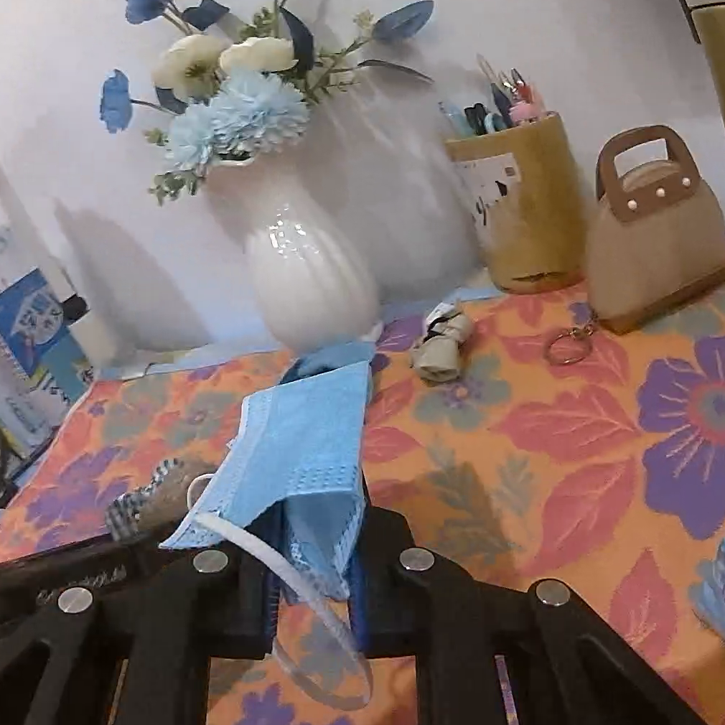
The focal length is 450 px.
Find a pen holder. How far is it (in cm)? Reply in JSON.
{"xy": [521, 177], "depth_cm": 25.2}
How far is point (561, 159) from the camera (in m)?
0.243
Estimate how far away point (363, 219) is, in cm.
40.7
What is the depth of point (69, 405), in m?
0.592
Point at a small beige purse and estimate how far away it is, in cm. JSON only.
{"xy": [657, 232], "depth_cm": 18.1}
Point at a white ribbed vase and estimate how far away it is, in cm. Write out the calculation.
Location: (318, 294)
Edges: (249, 267), (338, 230)
Size in the image = √((338 − 249)² + (267 − 230)²) = 96 px
Actual size ≈ 7.1 cm
Depth = focal length × actual size / size in the image = 450 × 7.1 / 96 = 33.3 cm
